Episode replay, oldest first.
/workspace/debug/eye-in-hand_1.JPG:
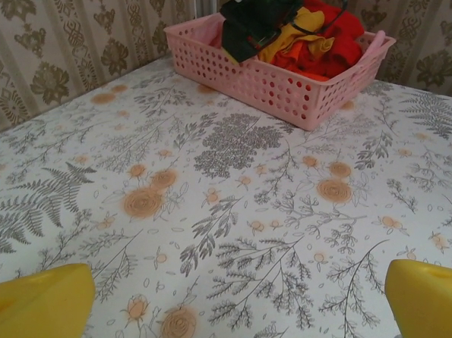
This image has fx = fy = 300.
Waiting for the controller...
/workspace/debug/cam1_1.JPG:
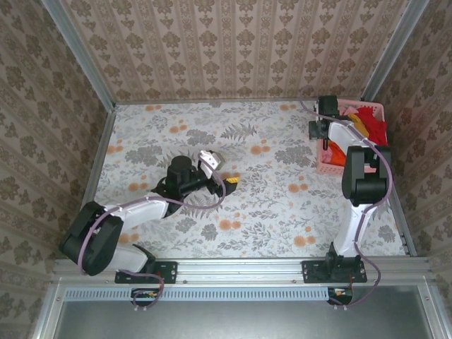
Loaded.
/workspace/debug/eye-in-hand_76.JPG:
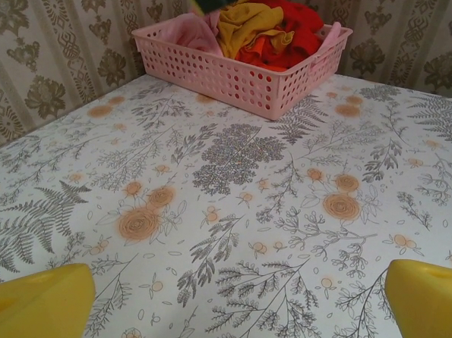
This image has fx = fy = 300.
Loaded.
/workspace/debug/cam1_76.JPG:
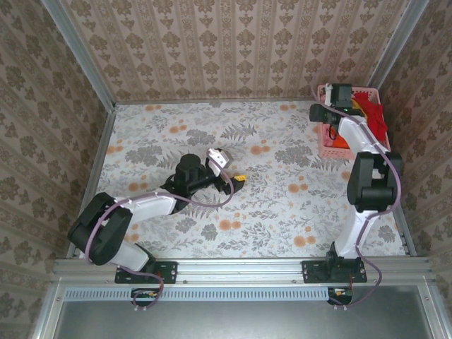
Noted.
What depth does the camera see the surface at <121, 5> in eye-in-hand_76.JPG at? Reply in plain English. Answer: Roughly 21.8 inches from the viewpoint.
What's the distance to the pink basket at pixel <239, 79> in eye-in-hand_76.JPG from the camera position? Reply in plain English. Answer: Estimated at 17.9 inches.
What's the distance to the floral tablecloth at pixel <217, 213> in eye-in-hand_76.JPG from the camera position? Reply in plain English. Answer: Looks like 12.6 inches.
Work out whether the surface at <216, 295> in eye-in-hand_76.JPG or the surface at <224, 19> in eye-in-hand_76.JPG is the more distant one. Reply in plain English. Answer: The surface at <224, 19> in eye-in-hand_76.JPG is deeper.
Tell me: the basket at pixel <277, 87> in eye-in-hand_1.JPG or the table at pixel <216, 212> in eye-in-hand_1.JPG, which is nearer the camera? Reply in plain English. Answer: Should be the table.
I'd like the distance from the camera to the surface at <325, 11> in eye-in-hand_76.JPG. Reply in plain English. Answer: About 23.0 inches.
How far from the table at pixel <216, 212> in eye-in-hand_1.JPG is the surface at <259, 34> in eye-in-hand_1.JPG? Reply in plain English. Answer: 8.6 inches or so.
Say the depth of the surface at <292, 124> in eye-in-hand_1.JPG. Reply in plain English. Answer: I'd say 17.7 inches.
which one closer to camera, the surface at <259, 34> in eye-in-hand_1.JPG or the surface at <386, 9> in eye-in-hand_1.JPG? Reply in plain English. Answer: The surface at <259, 34> in eye-in-hand_1.JPG, I think.
